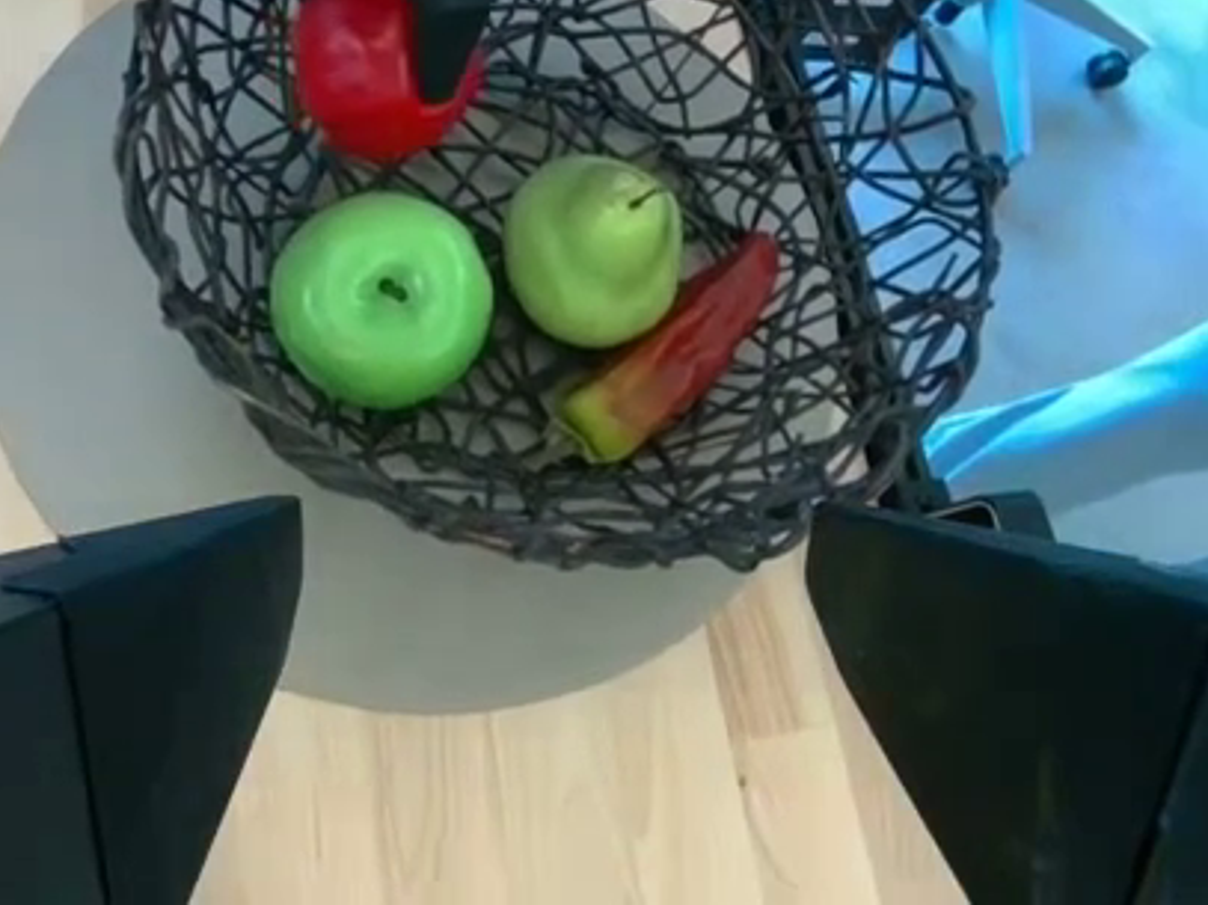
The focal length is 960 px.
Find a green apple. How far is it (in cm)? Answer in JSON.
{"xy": [378, 283], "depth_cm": 33.2}
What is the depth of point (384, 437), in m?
0.358
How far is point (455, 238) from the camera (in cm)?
34.5
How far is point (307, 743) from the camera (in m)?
0.350
